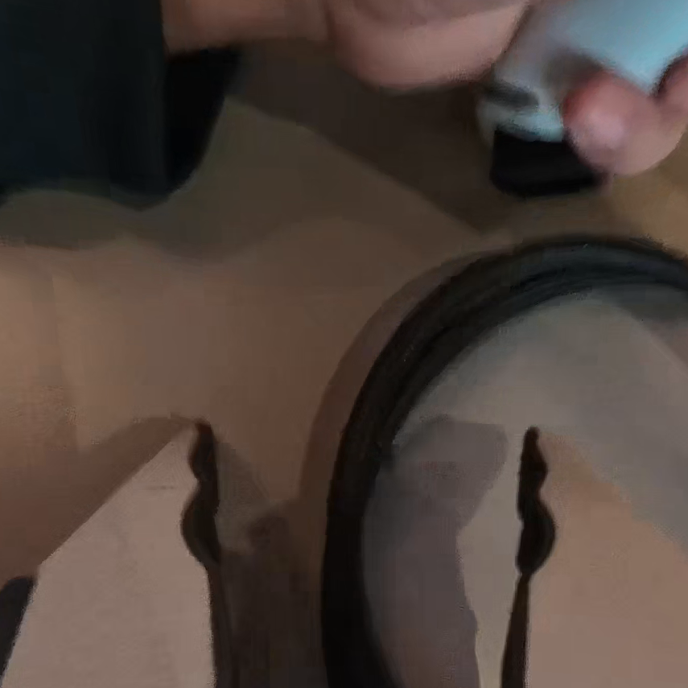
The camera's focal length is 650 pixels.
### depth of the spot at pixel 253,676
0.133 metres

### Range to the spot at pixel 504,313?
0.164 metres

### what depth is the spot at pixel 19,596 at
0.084 metres

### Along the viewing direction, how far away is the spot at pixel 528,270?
0.163 metres

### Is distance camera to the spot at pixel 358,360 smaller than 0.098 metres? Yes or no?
no

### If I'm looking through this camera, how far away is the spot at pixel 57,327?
0.158 metres

